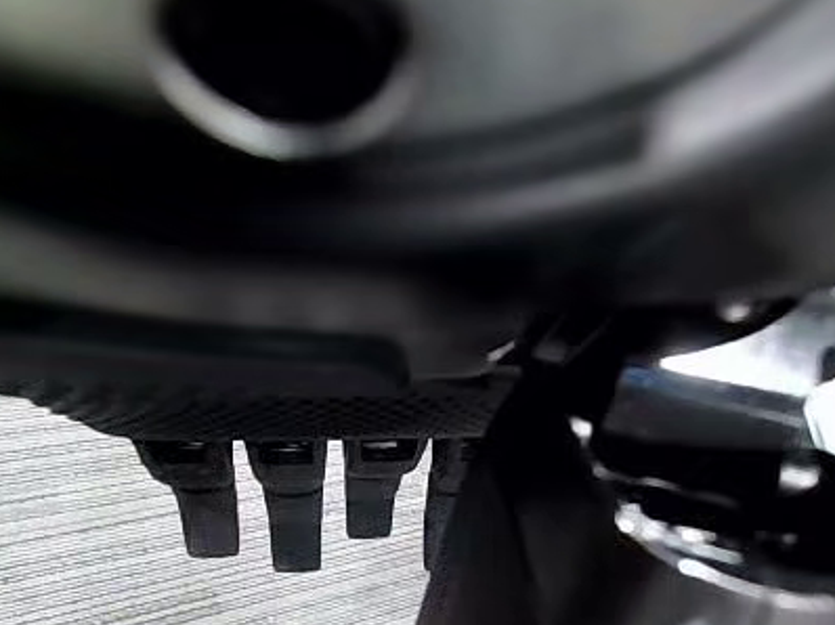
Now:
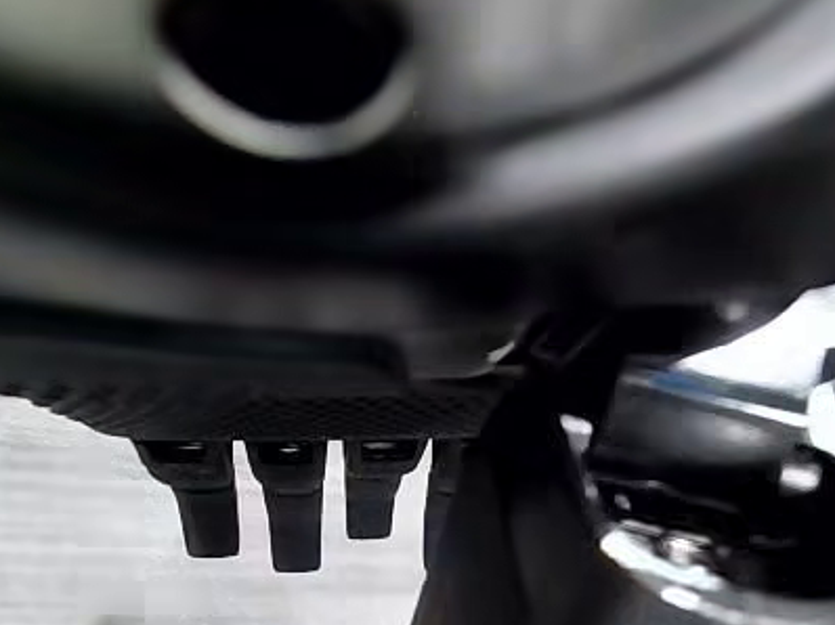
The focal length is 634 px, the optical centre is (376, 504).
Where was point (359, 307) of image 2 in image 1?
on the gripper
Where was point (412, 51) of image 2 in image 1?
on the gripper
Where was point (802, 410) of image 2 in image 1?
on the gripper
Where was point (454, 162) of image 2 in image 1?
moved
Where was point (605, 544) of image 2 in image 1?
moved
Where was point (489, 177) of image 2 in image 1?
moved
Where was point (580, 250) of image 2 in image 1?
on the gripper
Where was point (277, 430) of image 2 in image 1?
on the gripper
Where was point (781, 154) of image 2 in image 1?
on the gripper
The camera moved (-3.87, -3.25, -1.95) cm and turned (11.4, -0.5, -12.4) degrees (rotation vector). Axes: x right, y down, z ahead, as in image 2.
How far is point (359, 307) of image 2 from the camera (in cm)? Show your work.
Match in image 1: it moves with the camera, so can't triangulate
Estimated depth ~ 5.7 cm
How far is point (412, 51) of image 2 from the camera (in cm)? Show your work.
Match in image 1: it moves with the camera, so can't triangulate
Estimated depth ~ 4.9 cm
